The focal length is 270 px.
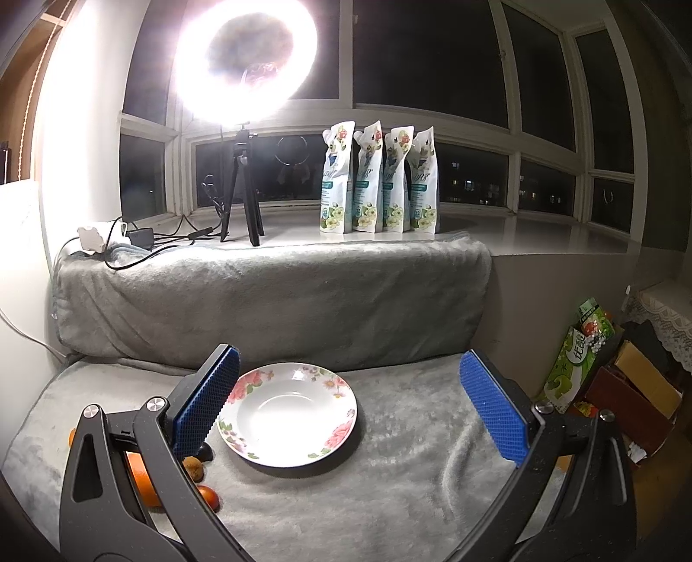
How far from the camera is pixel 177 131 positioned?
0.836m

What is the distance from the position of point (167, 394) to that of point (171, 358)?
65 millimetres

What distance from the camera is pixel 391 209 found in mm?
532

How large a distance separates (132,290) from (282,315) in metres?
0.245

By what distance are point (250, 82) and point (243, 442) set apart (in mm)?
540

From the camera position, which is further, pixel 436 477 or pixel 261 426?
pixel 261 426

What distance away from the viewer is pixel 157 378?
1.126 feet

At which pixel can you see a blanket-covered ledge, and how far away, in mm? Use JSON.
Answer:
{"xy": [277, 294], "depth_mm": 348}

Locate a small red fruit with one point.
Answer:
(208, 496)

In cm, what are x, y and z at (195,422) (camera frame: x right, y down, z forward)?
(-5.1, 5.0, 6.8)

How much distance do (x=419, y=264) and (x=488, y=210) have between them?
104.4 cm

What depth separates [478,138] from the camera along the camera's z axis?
1.046 meters

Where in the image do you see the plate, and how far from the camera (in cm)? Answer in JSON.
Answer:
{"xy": [333, 426], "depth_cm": 28.1}

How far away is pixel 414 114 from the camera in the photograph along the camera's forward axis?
0.986m

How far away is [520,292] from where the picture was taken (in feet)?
1.403

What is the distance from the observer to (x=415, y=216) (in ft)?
1.798

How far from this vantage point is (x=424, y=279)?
0.378 meters

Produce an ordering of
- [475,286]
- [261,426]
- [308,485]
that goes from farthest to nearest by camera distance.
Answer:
1. [475,286]
2. [261,426]
3. [308,485]

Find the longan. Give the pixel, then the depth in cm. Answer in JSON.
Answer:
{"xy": [193, 468], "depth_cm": 19.6}

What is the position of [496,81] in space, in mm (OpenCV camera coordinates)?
(791, -1014, 976)

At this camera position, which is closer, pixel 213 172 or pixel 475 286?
pixel 475 286
